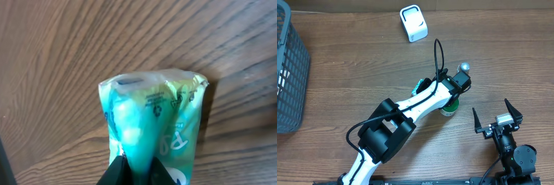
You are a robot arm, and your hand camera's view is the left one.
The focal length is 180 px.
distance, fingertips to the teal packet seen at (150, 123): 3.1 centimeters
